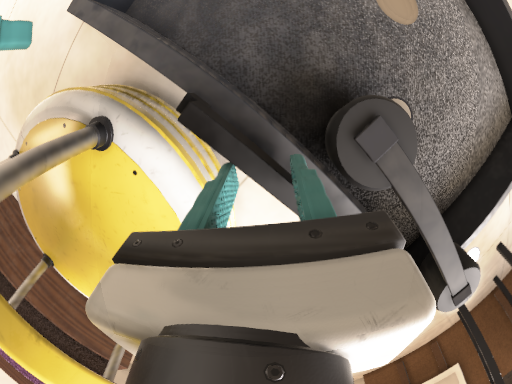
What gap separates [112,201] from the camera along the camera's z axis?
0.263 meters

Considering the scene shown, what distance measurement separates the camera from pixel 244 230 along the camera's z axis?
0.076 metres

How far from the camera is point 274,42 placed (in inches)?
9.21

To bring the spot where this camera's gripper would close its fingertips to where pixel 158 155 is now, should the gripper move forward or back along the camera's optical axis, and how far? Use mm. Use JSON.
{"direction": "forward", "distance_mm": 55}

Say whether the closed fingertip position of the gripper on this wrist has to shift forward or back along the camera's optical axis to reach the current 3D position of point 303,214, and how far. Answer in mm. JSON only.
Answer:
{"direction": "back", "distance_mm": 84}

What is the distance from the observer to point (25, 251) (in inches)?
18.39

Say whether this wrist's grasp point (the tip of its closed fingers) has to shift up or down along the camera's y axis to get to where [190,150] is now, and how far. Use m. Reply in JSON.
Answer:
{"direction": "up", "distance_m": 0.043}

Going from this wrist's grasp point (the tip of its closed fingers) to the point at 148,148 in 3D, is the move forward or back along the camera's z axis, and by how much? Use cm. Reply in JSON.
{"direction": "forward", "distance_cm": 4.9}

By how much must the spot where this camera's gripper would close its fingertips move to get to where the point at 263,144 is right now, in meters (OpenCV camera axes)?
(0.001, -0.028, 0.018)

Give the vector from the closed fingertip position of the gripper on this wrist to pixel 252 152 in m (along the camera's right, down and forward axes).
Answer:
(-0.010, -0.013, -0.018)

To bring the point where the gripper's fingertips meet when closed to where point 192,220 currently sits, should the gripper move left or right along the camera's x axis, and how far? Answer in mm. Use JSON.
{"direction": "left", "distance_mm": 40}

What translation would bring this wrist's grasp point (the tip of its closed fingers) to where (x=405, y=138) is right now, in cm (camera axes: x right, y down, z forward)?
(15.9, -4.1, 0.2)

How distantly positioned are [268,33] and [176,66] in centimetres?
14.5

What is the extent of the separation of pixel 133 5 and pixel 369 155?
0.403 meters

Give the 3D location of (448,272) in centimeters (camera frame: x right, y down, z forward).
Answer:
(28.9, 12.1, 20.4)

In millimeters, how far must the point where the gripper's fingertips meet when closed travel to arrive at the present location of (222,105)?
74

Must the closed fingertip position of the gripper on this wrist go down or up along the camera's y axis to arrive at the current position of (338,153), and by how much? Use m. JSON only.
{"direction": "up", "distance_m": 0.023}

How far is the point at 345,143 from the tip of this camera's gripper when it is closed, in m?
0.097

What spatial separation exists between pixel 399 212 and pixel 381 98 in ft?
0.859

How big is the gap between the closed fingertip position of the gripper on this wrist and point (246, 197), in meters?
0.298
